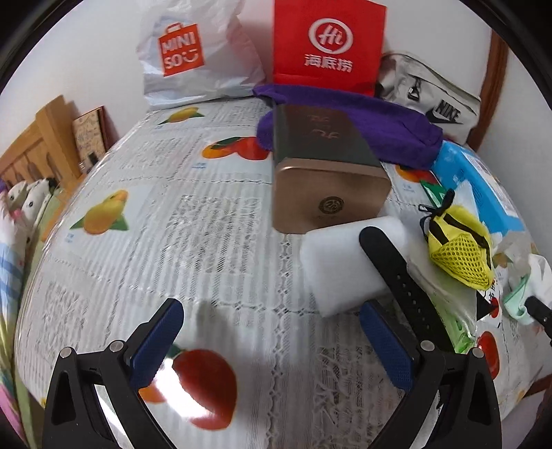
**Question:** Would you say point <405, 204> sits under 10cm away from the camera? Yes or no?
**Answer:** No

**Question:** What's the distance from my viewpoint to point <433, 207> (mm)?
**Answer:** 198mm

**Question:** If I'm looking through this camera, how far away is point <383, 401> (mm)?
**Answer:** 92mm

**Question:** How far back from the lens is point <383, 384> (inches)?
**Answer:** 3.9in

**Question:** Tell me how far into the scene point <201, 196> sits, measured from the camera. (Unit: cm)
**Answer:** 18.7cm

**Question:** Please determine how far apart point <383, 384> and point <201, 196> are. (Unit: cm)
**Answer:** 21.1cm

